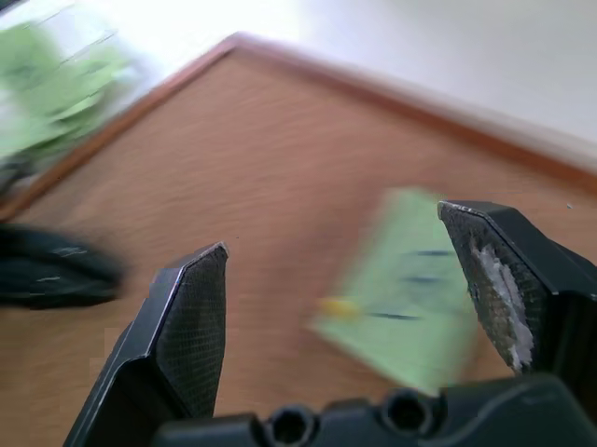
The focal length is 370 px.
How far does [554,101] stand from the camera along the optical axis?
186 millimetres

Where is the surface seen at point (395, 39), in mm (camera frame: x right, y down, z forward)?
(65, -121, 240)

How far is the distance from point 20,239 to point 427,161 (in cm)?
22.7

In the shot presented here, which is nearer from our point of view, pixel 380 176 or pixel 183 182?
pixel 380 176

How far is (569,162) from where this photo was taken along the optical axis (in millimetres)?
174

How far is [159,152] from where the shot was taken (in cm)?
24.0

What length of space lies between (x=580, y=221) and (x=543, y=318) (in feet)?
0.455

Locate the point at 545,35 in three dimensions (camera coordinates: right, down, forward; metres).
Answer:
(0.146, -0.110, 0.214)

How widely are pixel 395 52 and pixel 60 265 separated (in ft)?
0.764

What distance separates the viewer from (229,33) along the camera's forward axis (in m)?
0.292

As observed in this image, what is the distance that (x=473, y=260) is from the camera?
8.7 cm

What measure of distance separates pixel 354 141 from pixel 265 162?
0.053m

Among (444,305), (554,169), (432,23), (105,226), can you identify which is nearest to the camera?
(444,305)

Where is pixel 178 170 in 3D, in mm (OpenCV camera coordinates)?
(-72, -32, 228)

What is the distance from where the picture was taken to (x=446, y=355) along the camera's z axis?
0.146 m

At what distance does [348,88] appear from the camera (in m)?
0.236

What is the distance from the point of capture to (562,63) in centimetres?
20.0

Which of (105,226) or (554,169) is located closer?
(554,169)

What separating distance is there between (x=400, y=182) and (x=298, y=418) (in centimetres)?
15.9

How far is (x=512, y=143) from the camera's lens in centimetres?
18.7

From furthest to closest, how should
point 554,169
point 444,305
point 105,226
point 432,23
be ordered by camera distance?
point 432,23 > point 105,226 > point 554,169 > point 444,305

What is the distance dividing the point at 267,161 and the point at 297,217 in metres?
0.045

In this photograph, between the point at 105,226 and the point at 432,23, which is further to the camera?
the point at 432,23
